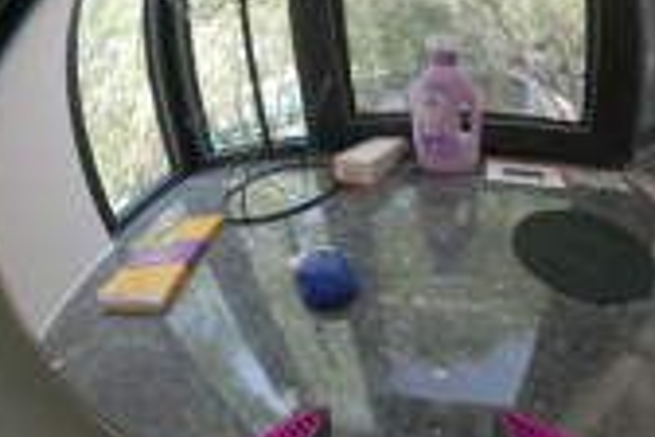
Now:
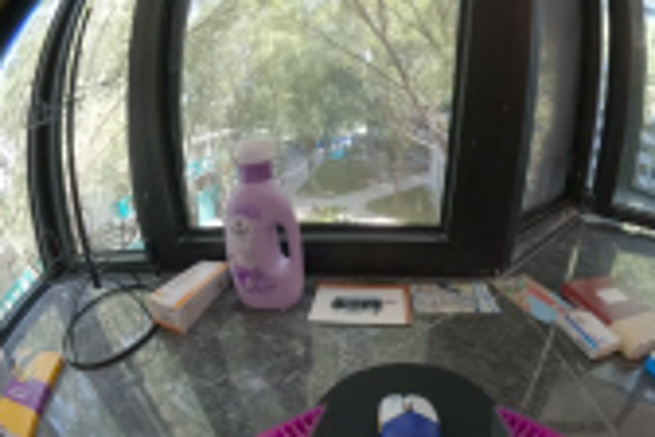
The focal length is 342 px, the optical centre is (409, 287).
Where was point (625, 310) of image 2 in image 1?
out of view
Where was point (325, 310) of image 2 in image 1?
[498, 174]
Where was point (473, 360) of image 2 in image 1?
[621, 217]
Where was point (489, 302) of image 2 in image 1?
[623, 185]
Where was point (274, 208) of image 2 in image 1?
[463, 87]
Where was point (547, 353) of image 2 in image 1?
out of view
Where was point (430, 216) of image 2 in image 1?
[573, 115]
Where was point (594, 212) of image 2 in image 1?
out of view
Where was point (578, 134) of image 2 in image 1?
out of view
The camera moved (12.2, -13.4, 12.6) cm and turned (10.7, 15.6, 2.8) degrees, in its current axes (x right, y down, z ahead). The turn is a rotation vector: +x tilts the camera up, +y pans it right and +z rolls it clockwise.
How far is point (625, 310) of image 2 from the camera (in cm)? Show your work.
In image 1: out of view, so can't triangulate
Estimated depth ≈ 53.8 cm
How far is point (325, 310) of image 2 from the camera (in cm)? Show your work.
In image 1: (498, 174)
Lens distortion: too large to triangulate
Estimated depth ≈ 54.2 cm
